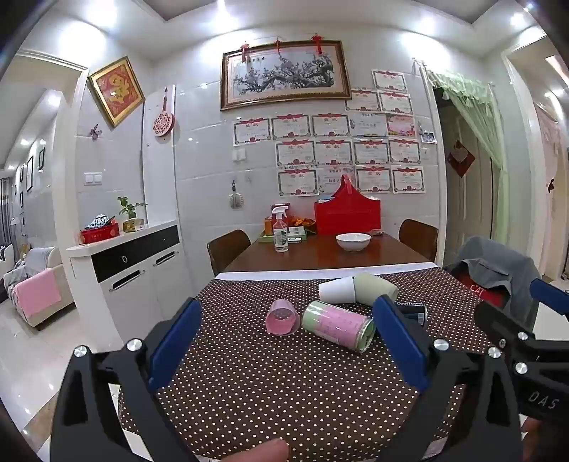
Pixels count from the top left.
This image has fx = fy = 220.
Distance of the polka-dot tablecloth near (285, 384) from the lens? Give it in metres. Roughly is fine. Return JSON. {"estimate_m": 0.30}
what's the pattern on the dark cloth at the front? small white dots
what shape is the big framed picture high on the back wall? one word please rectangular
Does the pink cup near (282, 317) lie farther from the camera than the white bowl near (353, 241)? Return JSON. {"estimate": false}
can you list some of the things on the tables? cups, a white bowl, a spray bottle
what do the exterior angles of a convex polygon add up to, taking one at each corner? they always add up to 360 degrees.
